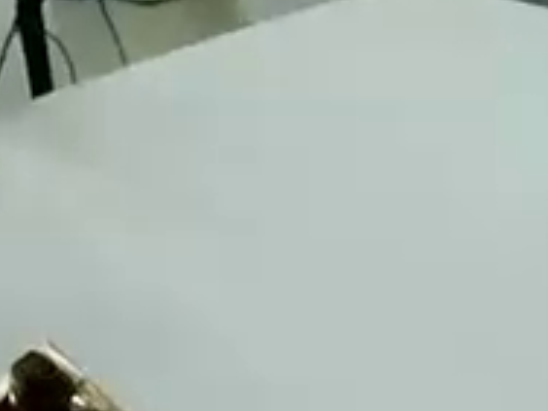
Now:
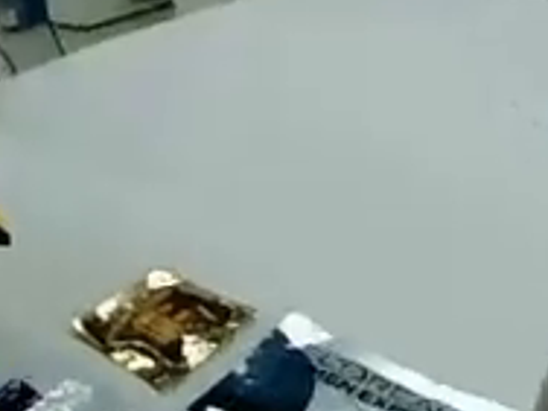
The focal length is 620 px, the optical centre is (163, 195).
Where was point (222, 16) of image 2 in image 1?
[288, 29]
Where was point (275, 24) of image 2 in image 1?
[354, 46]
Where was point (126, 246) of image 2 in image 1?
[190, 354]
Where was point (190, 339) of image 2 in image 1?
out of view
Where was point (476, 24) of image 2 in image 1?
out of view
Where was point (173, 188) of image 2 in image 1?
[245, 273]
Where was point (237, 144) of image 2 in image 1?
[318, 215]
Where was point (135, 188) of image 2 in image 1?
[202, 268]
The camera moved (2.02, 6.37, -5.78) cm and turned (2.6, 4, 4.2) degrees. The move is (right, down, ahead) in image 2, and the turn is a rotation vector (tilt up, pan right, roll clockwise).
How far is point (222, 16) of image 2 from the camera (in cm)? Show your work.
Same point in image 1: (288, 29)
Lens distortion: too large to triangulate
Estimated depth ≈ 84.0 cm
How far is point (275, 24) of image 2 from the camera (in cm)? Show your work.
Same point in image 1: (354, 46)
Lens distortion: too large to triangulate
Estimated depth ≈ 77.7 cm
